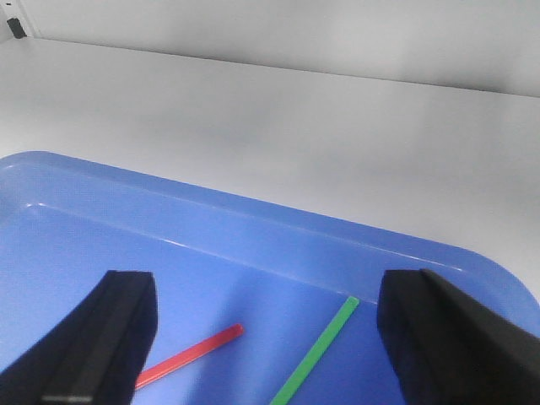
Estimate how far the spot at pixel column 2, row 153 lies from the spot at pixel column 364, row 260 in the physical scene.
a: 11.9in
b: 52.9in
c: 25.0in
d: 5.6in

a: 11.9in

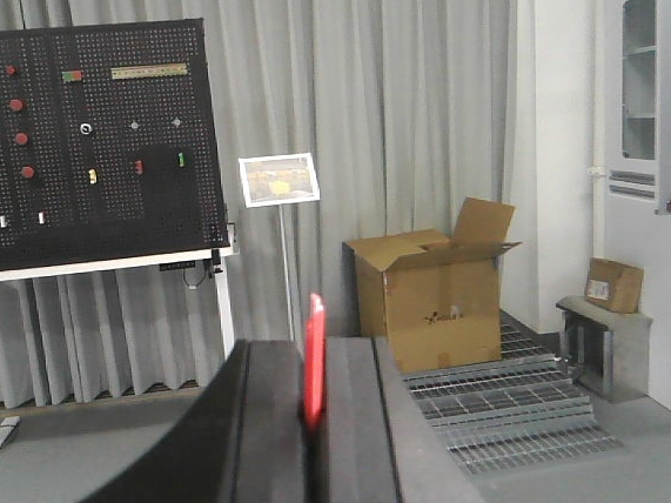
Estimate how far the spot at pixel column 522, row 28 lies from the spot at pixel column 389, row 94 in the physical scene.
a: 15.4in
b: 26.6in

b: 26.6in

